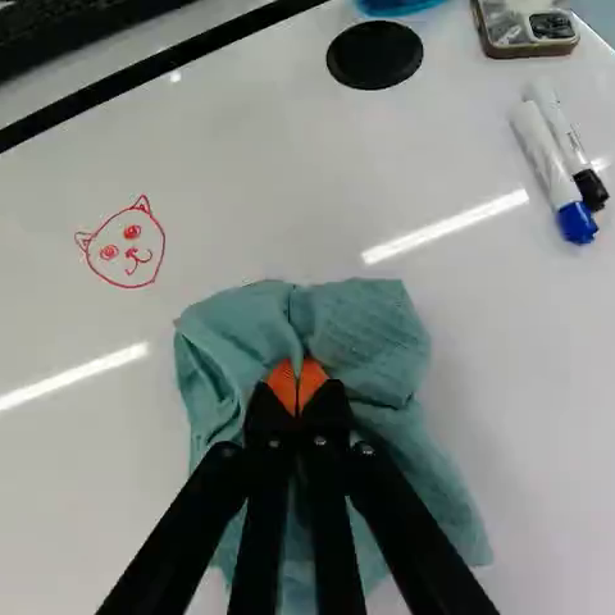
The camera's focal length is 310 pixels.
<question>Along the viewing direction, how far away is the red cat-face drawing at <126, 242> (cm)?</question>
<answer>Seen from the camera, the red cat-face drawing at <126, 242> lies at a depth of 27.4 centimetres.</answer>
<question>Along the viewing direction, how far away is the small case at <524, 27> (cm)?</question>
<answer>Seen from the camera, the small case at <524, 27> lies at a depth of 26.2 centimetres.</answer>
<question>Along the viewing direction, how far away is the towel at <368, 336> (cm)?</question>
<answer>Seen from the camera, the towel at <368, 336> lies at a depth of 17.3 centimetres.</answer>
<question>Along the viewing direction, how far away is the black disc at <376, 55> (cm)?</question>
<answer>Seen from the camera, the black disc at <376, 55> lies at a depth of 28.8 centimetres.</answer>
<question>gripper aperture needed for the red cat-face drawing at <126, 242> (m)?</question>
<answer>Measured across, the red cat-face drawing at <126, 242> comes to 0.072 metres.</answer>
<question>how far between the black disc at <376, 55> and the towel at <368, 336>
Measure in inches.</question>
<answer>The towel at <368, 336> lies at a distance from the black disc at <376, 55> of about 11.3 inches.</answer>
